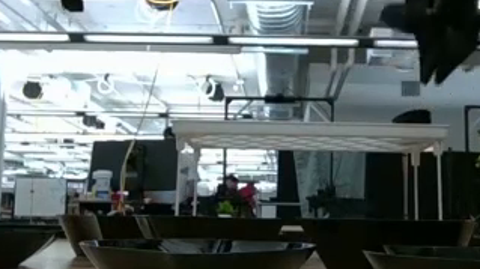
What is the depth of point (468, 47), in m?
0.637
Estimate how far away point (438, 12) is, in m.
0.618
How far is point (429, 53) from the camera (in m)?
0.642
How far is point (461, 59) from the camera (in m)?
0.652
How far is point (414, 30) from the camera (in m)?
0.584
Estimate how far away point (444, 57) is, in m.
0.671
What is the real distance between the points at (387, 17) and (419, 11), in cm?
3.9
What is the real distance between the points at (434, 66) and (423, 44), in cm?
3.3
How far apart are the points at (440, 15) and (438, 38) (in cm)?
2.8
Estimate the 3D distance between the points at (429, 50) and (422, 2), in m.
0.064
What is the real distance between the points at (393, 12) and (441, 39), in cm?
7.5
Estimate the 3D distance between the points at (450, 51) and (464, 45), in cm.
2.3
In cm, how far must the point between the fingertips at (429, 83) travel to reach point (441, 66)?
2.7
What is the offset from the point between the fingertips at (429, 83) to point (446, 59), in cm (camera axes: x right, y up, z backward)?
1.9, 3.0, 1.3
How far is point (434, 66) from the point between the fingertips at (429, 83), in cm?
3.9
